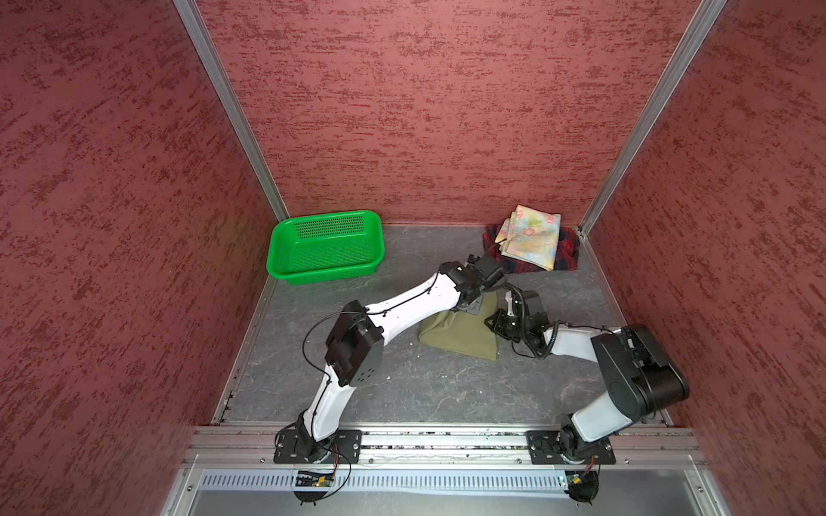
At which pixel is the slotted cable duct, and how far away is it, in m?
(553, 480), 0.718 m
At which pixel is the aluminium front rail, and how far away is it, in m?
(664, 446), 0.769 m
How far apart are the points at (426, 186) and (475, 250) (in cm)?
30.0
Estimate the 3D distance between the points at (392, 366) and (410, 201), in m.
0.601
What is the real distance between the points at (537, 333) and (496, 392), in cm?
23.6
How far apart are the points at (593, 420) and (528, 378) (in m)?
0.267
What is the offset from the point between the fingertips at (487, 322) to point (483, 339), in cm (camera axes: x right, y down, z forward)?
-2.4, 3.5, -6.9
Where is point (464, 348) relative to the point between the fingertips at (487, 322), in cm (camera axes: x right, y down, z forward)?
-7.9, 6.1, -6.9
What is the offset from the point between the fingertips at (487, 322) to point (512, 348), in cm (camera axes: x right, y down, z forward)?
4.3, 4.4, -12.5
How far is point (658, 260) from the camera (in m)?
0.896
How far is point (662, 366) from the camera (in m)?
0.481
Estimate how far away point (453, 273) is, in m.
0.623
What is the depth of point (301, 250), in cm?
115.1
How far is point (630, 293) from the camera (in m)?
1.020
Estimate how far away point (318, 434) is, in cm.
61.8
